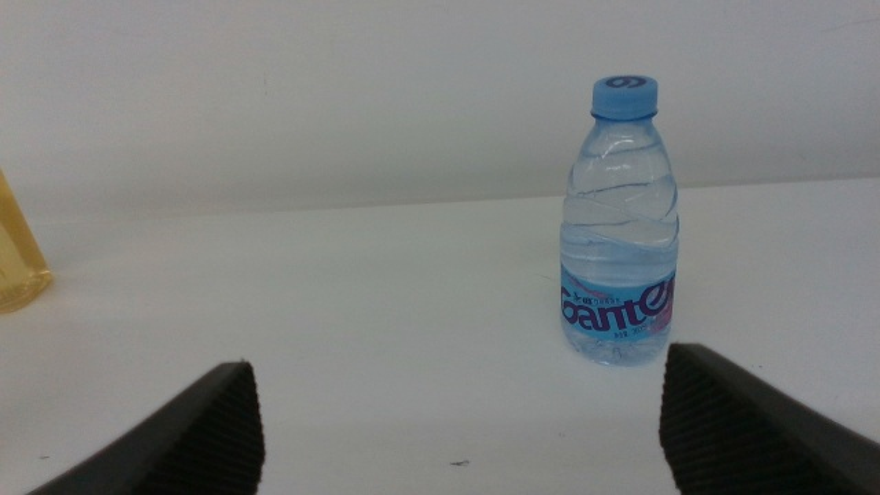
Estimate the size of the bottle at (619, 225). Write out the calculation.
True size ≈ 15.9 cm
Edges: (619, 76), (619, 365)
Apparent size = 365 − 76 = 289 px
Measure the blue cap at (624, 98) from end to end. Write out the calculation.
True size ≈ 3.0 cm
Edges: (593, 98), (656, 98)
Apparent size = 656 − 593 = 63 px
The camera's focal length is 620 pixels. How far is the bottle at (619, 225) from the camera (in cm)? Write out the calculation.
Distance = focal length × true size ÷ apparent size = 620 × 15.9 ÷ 289 = 34.1 cm
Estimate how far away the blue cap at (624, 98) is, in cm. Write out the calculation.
Distance = focal length × true size ÷ apparent size = 620 × 3.0 ÷ 63 = 29.5 cm
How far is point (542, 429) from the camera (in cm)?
34.5
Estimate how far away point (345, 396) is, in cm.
37.7
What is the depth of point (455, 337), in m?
0.42
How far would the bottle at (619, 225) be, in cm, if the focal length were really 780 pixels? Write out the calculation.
Distance = focal length × true size ÷ apparent size = 780 × 15.9 ÷ 289 = 42.9 cm
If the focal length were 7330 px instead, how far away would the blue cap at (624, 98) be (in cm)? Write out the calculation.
Distance = focal length × true size ÷ apparent size = 7330 × 3.0 ÷ 63 = 349.0 cm
